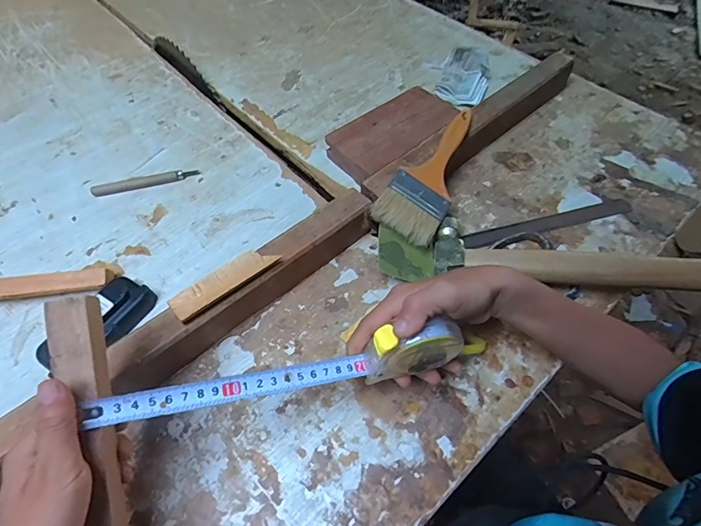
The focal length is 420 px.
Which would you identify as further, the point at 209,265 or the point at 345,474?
the point at 209,265

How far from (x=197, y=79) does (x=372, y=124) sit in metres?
0.302

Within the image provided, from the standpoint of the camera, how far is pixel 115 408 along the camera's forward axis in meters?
0.273

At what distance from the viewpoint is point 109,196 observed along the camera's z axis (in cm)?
52.9

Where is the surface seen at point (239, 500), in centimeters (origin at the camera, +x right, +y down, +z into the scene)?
(-8.7, 18.7, 33.4)

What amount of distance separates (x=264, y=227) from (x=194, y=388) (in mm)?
238

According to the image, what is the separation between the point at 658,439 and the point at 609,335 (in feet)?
0.313

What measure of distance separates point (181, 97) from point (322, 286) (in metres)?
0.406

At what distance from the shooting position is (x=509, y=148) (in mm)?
568

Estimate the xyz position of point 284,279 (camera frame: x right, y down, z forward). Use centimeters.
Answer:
(-6.5, 1.6, 41.6)

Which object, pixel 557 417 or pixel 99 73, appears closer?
pixel 99 73

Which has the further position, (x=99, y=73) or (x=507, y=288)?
(x=99, y=73)

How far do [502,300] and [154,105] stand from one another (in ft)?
1.871

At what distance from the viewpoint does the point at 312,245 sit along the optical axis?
42.3 centimetres

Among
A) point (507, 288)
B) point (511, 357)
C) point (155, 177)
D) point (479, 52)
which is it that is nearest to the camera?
point (507, 288)

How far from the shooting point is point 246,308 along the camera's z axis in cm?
40.3

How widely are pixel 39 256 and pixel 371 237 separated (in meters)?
0.370

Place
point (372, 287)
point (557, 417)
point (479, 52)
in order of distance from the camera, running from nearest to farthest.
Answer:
point (372, 287) → point (479, 52) → point (557, 417)

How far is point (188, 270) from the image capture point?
0.462 m

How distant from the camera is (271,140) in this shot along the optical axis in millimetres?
586

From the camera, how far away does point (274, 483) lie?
342mm

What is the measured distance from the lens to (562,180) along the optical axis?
532mm

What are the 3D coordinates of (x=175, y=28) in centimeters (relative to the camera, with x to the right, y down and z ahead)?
(-31.3, -42.0, 76.2)
